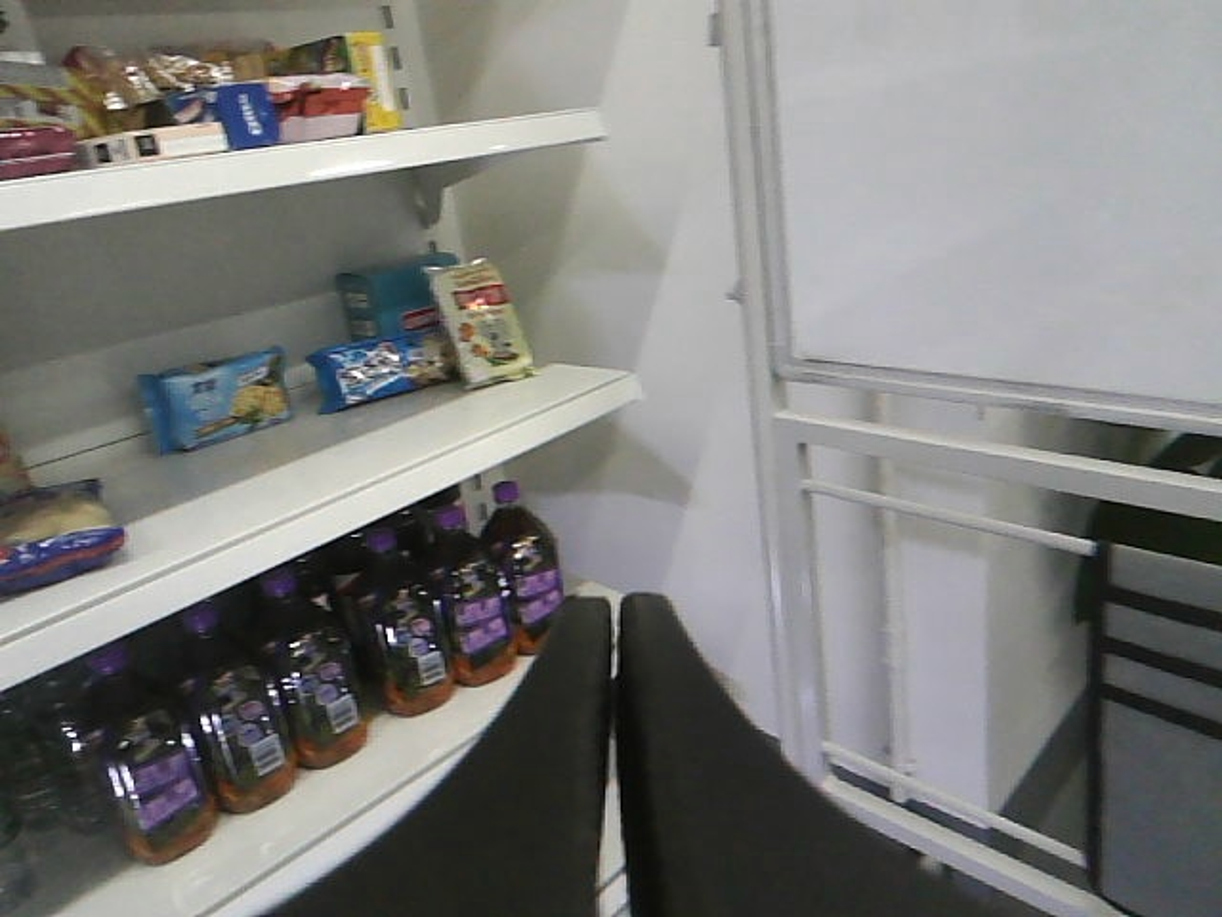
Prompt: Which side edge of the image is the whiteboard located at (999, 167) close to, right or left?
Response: Right

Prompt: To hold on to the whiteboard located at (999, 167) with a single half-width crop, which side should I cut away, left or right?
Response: Left

